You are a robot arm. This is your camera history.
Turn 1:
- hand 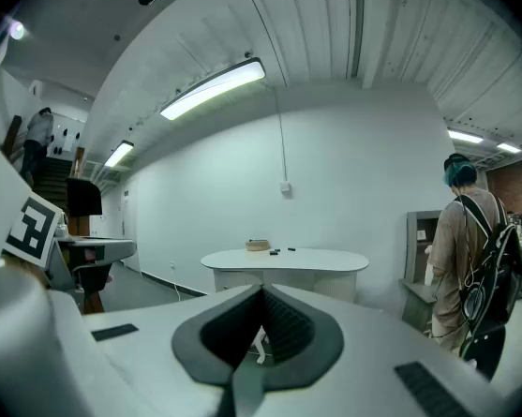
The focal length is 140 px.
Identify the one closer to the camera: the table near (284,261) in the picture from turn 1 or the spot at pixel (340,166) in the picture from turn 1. The table near (284,261) in the picture from turn 1
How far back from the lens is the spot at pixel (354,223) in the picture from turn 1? 1.1 m
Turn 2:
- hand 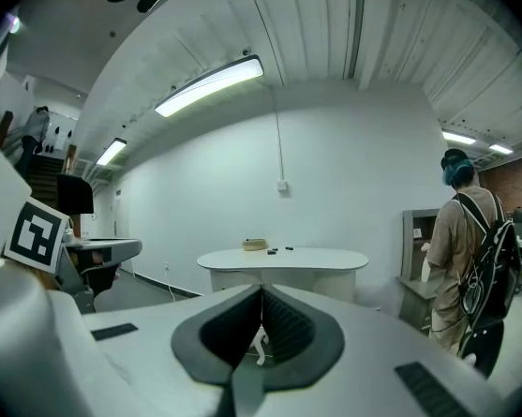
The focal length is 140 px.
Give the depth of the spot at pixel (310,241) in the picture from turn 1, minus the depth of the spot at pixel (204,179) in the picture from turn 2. -0.4 m
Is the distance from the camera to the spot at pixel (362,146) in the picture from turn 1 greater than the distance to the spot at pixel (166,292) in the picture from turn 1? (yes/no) No
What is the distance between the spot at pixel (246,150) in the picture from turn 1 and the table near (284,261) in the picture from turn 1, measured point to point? 1.3 m
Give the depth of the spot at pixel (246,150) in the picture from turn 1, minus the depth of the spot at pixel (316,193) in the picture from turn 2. 0.3 m
